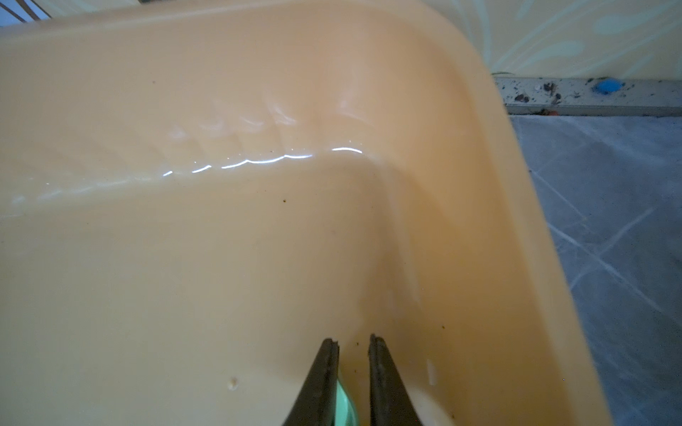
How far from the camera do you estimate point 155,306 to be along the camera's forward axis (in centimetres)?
12.2

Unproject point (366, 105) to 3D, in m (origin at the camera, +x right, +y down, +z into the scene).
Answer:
(0.010, -0.046, 0.109)

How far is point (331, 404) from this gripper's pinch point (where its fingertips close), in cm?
1.8

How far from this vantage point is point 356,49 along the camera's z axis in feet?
0.283

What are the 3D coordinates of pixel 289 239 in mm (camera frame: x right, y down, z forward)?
(-30, 12, 127)

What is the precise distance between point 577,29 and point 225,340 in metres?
0.230

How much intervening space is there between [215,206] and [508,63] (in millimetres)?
189

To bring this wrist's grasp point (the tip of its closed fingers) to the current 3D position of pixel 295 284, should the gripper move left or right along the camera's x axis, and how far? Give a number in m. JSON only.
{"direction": "left", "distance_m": 0.026}

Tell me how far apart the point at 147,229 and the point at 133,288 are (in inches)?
1.14

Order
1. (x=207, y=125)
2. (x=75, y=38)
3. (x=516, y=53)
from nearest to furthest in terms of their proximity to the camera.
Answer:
(x=75, y=38)
(x=207, y=125)
(x=516, y=53)

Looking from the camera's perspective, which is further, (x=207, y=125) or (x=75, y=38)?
(x=207, y=125)

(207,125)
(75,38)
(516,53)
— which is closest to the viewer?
(75,38)

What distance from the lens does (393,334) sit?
117mm

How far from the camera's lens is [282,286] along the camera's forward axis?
0.122 metres

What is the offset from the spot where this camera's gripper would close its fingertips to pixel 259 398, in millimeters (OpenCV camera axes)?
(-41, 30, 17)

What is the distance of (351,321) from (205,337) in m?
0.072

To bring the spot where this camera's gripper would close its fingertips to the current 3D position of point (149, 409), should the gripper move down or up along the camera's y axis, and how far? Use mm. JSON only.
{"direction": "down", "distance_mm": 34}

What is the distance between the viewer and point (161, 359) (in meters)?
0.116

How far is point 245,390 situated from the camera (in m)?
0.113

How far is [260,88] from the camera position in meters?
0.101

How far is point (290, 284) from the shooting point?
122mm

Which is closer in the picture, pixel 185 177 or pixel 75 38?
pixel 75 38

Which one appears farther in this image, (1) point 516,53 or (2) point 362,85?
(1) point 516,53

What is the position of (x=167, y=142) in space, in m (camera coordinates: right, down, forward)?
(-0.090, -0.034, 0.120)

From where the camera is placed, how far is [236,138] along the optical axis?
0.404 feet

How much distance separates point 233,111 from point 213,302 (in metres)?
0.088

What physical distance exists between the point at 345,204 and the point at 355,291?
0.042 metres
